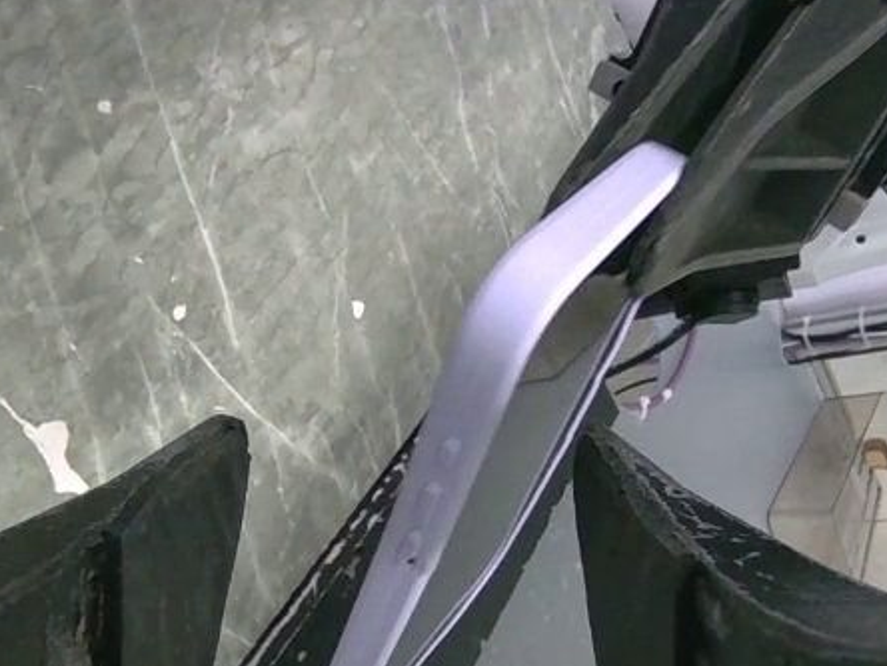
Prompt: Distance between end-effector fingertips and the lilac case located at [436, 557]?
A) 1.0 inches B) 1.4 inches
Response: A) 1.0 inches

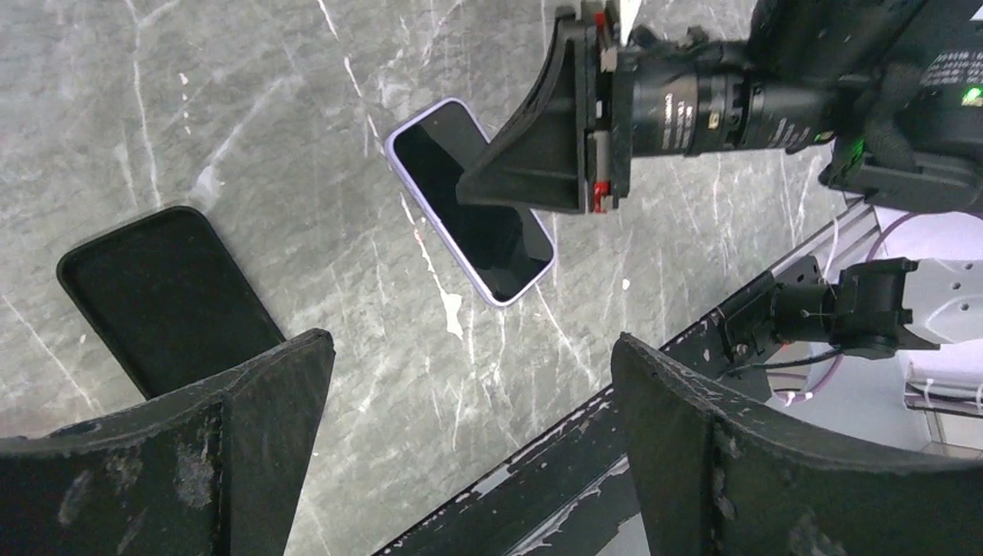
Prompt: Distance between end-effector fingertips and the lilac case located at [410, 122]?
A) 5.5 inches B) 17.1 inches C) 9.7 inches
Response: C) 9.7 inches

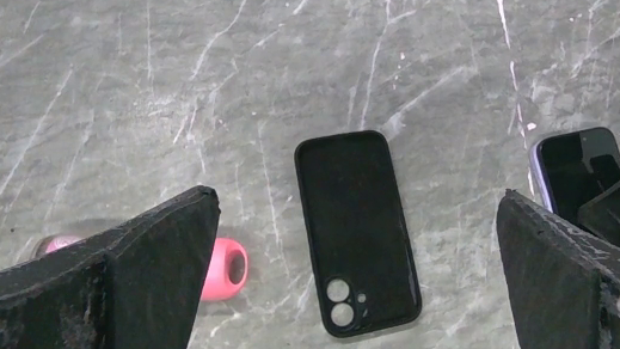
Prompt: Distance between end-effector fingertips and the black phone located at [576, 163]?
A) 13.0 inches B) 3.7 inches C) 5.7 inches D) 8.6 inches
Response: A) 13.0 inches

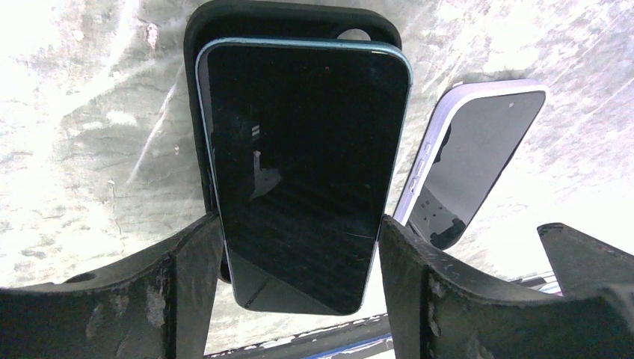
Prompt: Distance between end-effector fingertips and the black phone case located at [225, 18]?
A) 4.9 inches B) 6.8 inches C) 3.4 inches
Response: C) 3.4 inches

